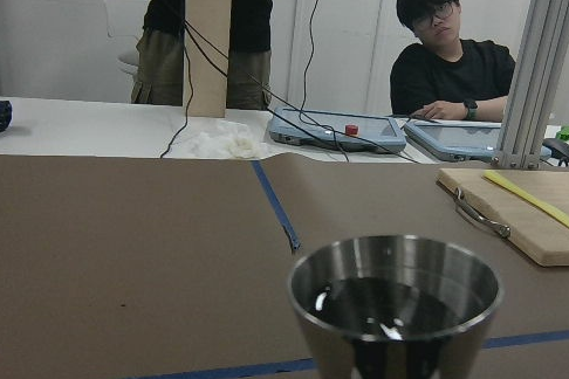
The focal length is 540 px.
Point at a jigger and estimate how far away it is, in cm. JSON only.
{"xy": [395, 310], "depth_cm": 17.8}
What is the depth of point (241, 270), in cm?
45.3
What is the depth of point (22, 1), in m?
2.094
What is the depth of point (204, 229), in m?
0.512
